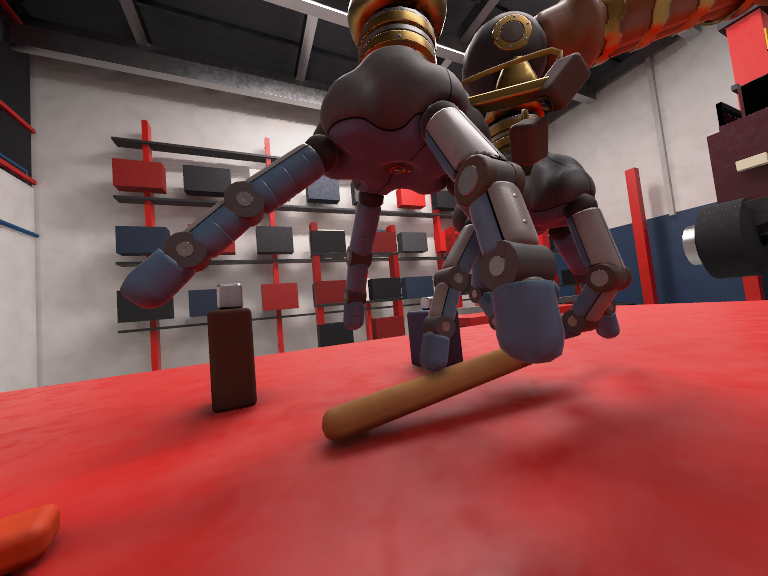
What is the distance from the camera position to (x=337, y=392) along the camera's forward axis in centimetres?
32.1

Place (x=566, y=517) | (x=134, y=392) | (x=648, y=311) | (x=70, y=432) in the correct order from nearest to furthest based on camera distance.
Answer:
(x=566, y=517) < (x=70, y=432) < (x=134, y=392) < (x=648, y=311)

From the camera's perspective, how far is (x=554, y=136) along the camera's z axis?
790.7 cm

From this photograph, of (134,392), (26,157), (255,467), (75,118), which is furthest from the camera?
(75,118)

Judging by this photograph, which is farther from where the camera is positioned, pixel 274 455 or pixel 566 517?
pixel 274 455

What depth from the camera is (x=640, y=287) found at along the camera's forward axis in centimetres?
636.1

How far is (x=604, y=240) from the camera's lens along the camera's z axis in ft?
0.731

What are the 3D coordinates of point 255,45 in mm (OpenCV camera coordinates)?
(-2295, -4331, 5277)

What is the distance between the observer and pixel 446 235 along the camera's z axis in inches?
172.50

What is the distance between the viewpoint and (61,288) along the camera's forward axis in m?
4.295

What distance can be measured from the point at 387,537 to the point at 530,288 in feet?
0.356

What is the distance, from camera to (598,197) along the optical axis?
23.006 ft

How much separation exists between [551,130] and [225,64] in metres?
7.840

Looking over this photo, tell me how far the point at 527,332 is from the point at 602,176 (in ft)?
29.128

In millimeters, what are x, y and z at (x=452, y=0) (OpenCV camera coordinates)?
(1113, -4673, 4803)

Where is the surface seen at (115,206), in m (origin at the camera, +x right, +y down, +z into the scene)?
(-4.216, -1.280, 4.640)

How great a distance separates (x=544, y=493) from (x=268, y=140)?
6.350m

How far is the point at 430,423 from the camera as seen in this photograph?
21.7 centimetres

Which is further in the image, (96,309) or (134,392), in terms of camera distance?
(96,309)

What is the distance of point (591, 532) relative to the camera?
0.352ft

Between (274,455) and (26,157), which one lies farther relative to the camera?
(26,157)

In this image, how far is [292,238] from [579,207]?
540.0 cm

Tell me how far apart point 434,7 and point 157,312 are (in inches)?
212.10
